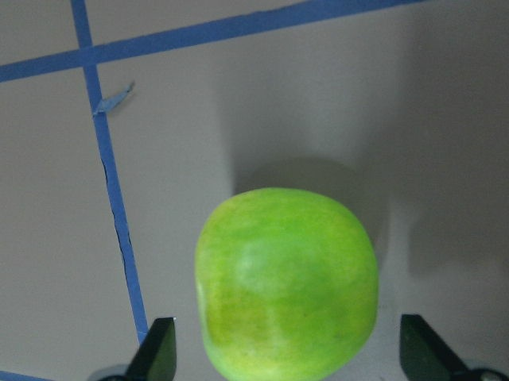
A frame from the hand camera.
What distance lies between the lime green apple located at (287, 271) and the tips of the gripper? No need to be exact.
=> about 5 centimeters
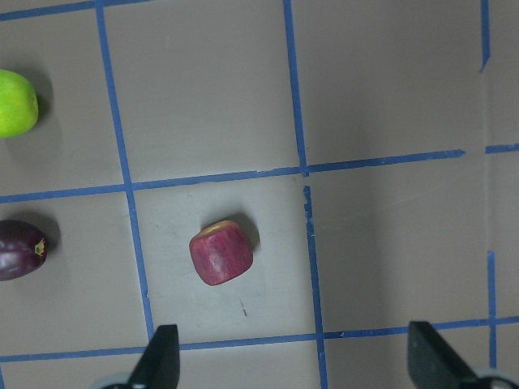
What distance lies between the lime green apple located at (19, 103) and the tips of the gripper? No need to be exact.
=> about 44 centimeters
